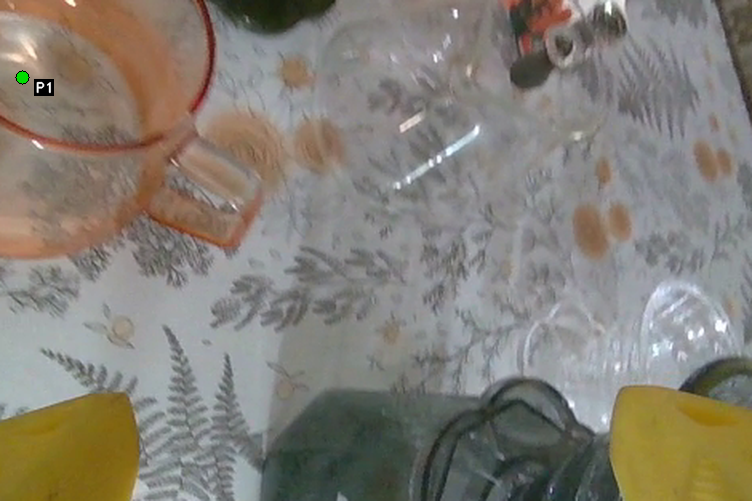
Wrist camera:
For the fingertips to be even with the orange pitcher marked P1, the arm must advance 15.7 centimeters.
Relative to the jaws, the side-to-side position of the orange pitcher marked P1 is 12.9 centimeters left.
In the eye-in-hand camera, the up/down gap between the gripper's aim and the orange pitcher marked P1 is 0.9 centimeters up.
